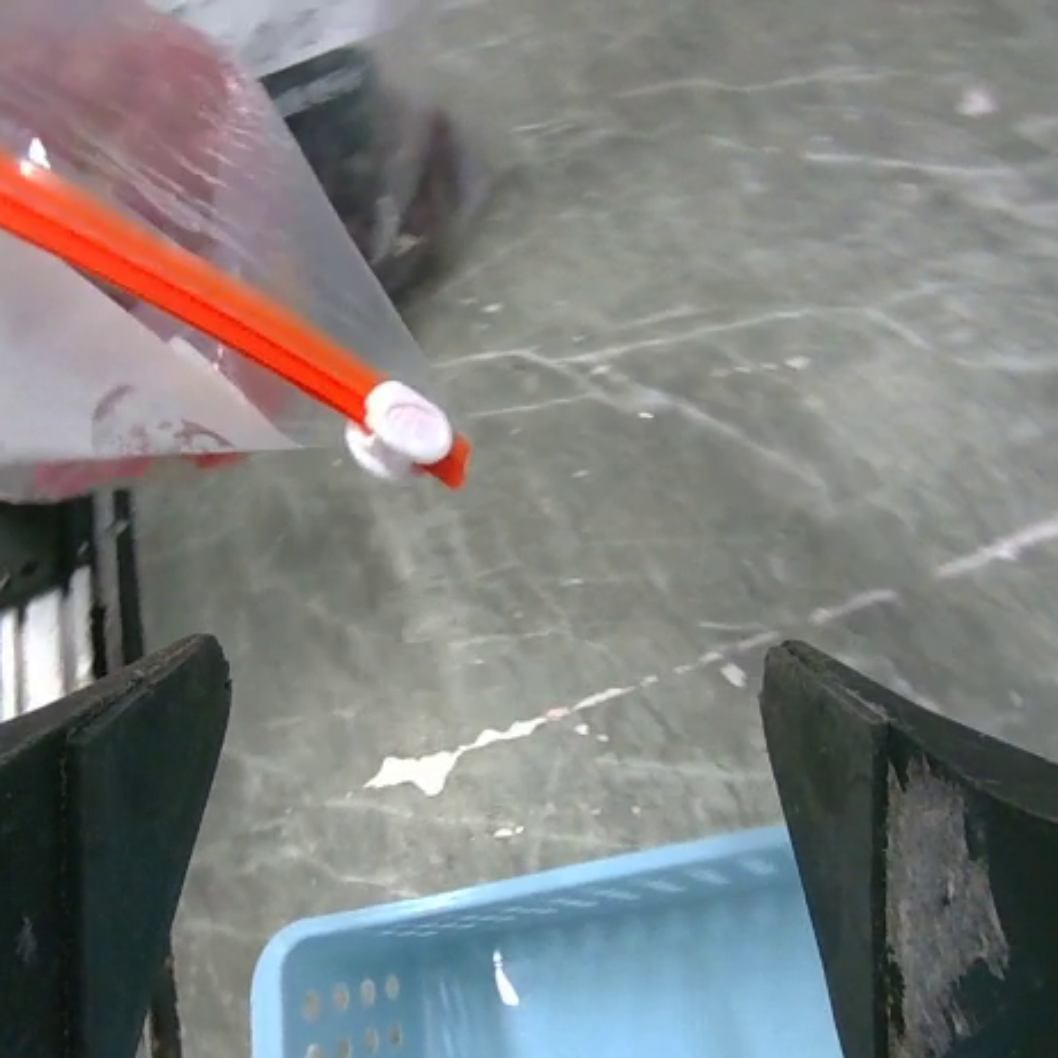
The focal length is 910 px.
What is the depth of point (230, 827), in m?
0.379
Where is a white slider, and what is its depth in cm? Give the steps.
Position in the image: (407, 434)
Edge pixels: (373, 473), (426, 400)
Apparent size = sqrt((426 - 373)^2 + (473 - 400)^2) = 90 px
Real size ≈ 1.5 cm
Distance = focal length * real size / apparent size = 910 * 1.5 / 90 = 15.2 cm
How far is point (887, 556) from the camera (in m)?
0.323
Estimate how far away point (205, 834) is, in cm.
38.1
